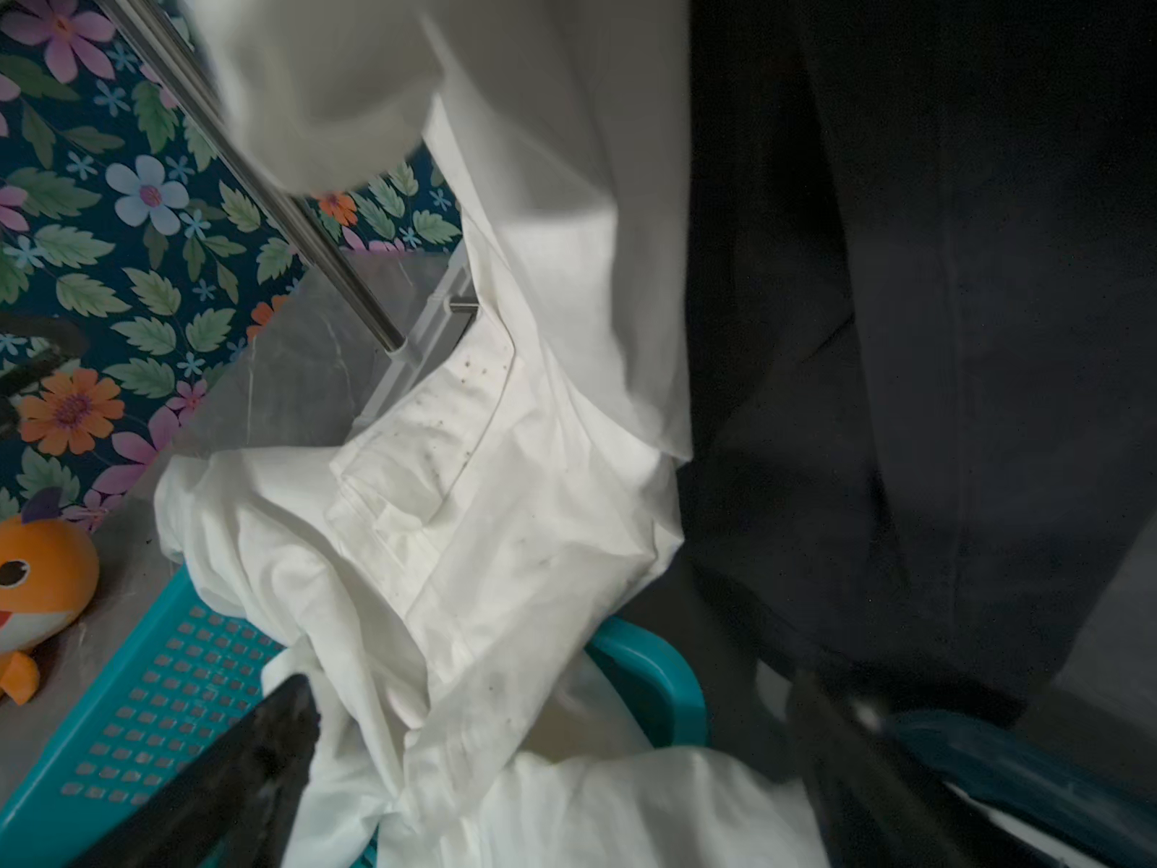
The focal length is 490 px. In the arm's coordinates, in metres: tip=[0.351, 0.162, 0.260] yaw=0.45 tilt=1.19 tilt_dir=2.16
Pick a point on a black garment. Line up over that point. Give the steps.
Black garment: pixel (949, 275)
Going straight down, the gripper lands at: (630, 770)
Offset right in the image ≈ 0.104 m
Offset up in the image ≈ 0.081 m
Image right, in the arm's axes = (cos(yaw), sin(yaw)) = (cos(0.45), sin(0.45)) = (0.900, 0.435)
Image up, in the arm's axes = (-sin(yaw), cos(yaw)) = (-0.435, 0.900)
Move = offset right × image right + offset up × image up = 0.104 × (0.900, 0.435) + 0.081 × (-0.435, 0.900) = (0.058, 0.118) m
Goal = tip + move = (0.351, 0.162) + (0.058, 0.118) = (0.409, 0.280) m
Distance to move = √(0.058² + 0.118²) = 0.131 m
Already lined up (within 0.02 m)? 0.131 ≥ 0.02, so no
